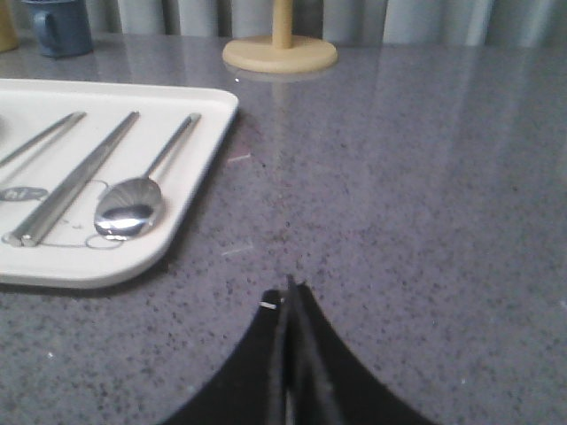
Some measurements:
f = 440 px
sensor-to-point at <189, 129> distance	36.7 cm
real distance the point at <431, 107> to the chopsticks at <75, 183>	32.0 cm
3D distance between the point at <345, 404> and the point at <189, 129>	32.7 cm
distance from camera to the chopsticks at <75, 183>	28.6 cm
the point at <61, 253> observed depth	23.3 cm
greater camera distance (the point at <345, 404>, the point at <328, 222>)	the point at <328, 222>
